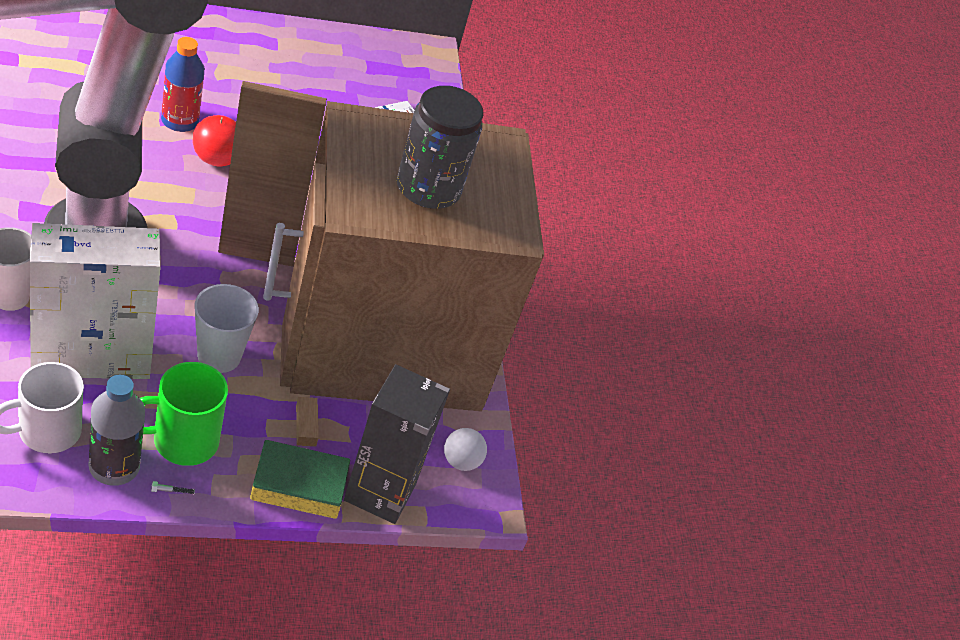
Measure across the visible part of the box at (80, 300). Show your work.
Actual size ≈ 14.8 cm
Edge pixels: (30, 298), (156, 304)
Size in the image = √((156 − 30)² + (304 − 298)²) = 126 px
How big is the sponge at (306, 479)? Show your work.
Actual size ≈ 11.1 cm
Edge pixels: (257, 469), (344, 488)
Size in the image = √((344 − 257)² + (488 − 469)²) = 89 px
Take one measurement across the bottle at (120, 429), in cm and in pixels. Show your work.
Actual size ≈ 6.0 cm
Edge pixels: (90, 428), (142, 431)
Size in the image = √((142 − 90)² + (431 − 428)²) = 52 px
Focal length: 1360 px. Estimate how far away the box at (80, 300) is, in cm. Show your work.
Depth = focal length × actual size ÷ size in the image = 1360 × 14.8 ÷ 126 = 159.7 cm
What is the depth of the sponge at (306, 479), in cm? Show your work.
Depth = focal length × actual size ÷ size in the image = 1360 × 11.1 ÷ 89 = 169.6 cm
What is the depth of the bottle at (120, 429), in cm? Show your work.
Depth = focal length × actual size ÷ size in the image = 1360 × 6.0 ÷ 52 = 156.9 cm
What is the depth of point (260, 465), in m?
1.71
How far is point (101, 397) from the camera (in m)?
1.60
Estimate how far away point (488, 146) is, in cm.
178.3
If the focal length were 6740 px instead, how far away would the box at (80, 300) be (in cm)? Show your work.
Depth = focal length × actual size ÷ size in the image = 6740 × 14.8 ÷ 126 = 791.7 cm
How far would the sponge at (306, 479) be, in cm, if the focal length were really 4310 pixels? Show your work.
Depth = focal length × actual size ÷ size in the image = 4310 × 11.1 ÷ 89 = 537.5 cm
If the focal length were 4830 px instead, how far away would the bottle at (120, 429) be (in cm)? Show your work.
Depth = focal length × actual size ÷ size in the image = 4830 × 6.0 ÷ 52 = 557.3 cm
